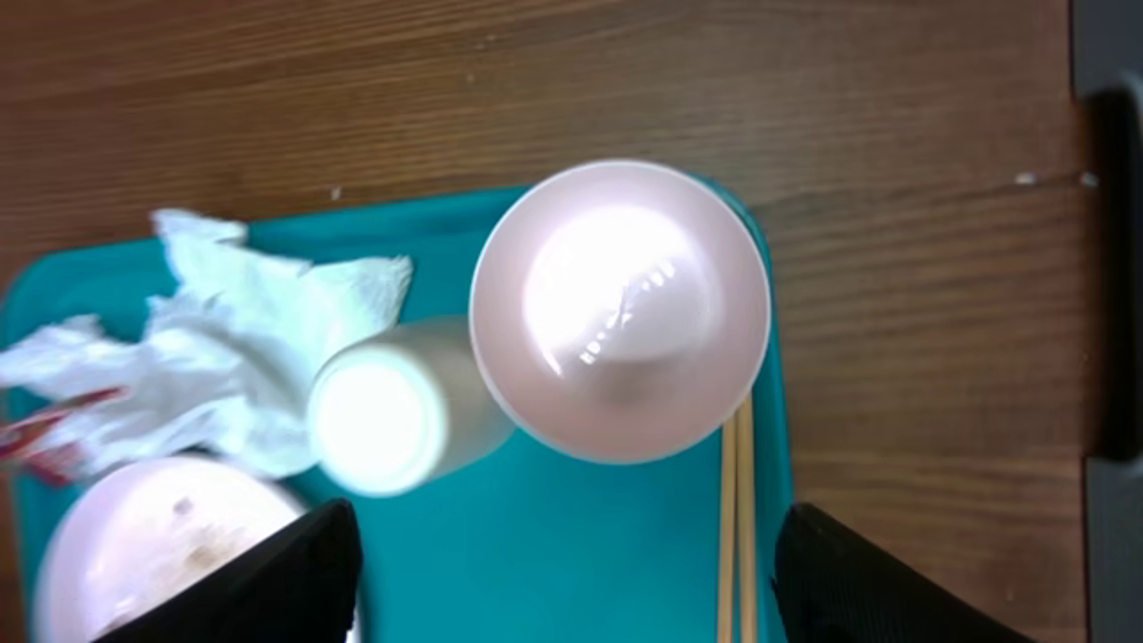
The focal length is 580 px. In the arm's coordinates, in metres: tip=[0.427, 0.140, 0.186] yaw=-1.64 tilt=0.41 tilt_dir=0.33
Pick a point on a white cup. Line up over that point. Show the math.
White cup: at (406, 418)
Going straight down, the gripper lands at: (631, 374)
Offset right in the image ~ -0.076 m
Offset up in the image ~ -0.007 m
Image right, in the arm's axes = (cos(yaw), sin(yaw)) = (cos(-1.64), sin(-1.64)) = (-0.069, -0.998)
Image up, in the arm's axes = (-sin(yaw), cos(yaw)) = (0.998, -0.069)
Move = offset right * image right + offset up * image up = -0.076 * (-0.069, -0.998) + (-0.007) * (0.998, -0.069) = (-0.002, 0.076) m
Goal = tip + move = (0.427, 0.140) + (-0.002, 0.076) = (0.425, 0.216) m
Distance to move = sqrt((-0.002)**2 + 0.076**2) = 0.076 m
Lined up before moving (within 0.02 m)? 0.076 >= 0.02, so no
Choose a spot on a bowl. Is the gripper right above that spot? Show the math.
Bowl: at (620, 304)
Going straight down, the gripper lands at: (631, 374)
Offset right in the image ~ -0.005 m
Offset up in the image ~ 0.033 m
Image right, in the arm's axes = (cos(yaw), sin(yaw)) = (cos(-1.64), sin(-1.64)) = (-0.069, -0.998)
Image up, in the arm's axes = (-sin(yaw), cos(yaw)) = (0.998, -0.069)
Move = offset right * image right + offset up * image up = -0.005 * (-0.069, -0.998) + 0.033 * (0.998, -0.069) = (0.033, 0.003) m
Goal = tip + move = (0.427, 0.140) + (0.033, 0.003) = (0.460, 0.143) m
Distance to move = sqrt(0.033**2 + 0.003**2) = 0.033 m
Lined up (within 0.02 m)? 0.033 >= 0.02, so no
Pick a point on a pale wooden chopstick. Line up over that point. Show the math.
Pale wooden chopstick: at (747, 545)
Going straight down, the gripper lands at: (631, 374)
Offset right in the image ~ 0.056 m
Offset up in the image ~ -0.079 m
Image right, in the arm's axes = (cos(yaw), sin(yaw)) = (cos(-1.64), sin(-1.64)) = (-0.069, -0.998)
Image up, in the arm's axes = (-sin(yaw), cos(yaw)) = (0.998, -0.069)
Move = offset right * image right + offset up * image up = 0.056 * (-0.069, -0.998) + (-0.079) * (0.998, -0.069) = (-0.083, -0.050) m
Goal = tip + move = (0.427, 0.140) + (-0.083, -0.050) = (0.344, 0.090) m
Distance to move = sqrt((-0.083)**2 + (-0.050)**2) = 0.097 m
Lined up before moving (within 0.02 m)? 0.097 >= 0.02, so no
